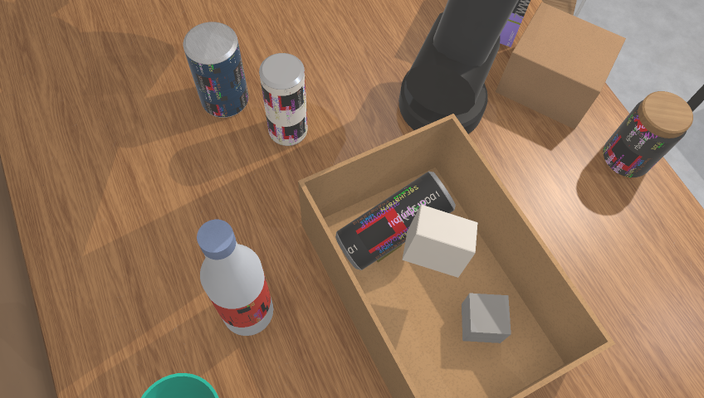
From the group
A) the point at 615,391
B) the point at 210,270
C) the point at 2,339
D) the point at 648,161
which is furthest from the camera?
the point at 648,161

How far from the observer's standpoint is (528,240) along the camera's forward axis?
642mm

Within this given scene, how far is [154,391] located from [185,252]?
0.647 ft

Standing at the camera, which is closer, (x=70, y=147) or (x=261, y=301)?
(x=261, y=301)

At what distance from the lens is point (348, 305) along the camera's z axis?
2.233 feet

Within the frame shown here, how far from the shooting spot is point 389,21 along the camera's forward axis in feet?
2.968

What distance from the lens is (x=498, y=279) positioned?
0.726 m

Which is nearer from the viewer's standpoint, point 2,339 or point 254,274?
point 254,274

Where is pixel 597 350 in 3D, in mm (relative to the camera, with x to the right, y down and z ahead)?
(238, 147, 575)

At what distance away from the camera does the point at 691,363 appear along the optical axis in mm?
693

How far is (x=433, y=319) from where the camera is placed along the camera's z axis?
0.701 meters

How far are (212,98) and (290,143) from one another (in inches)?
4.57

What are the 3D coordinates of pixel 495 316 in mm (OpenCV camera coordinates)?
(160, 131, 660)

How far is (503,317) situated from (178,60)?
1.871 feet

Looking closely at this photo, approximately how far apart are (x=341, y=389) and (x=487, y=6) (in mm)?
443

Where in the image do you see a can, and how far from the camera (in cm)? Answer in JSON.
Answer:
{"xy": [284, 98], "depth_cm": 69.9}

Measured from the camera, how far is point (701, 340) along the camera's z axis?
0.706 m

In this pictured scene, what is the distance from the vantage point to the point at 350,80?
0.853m
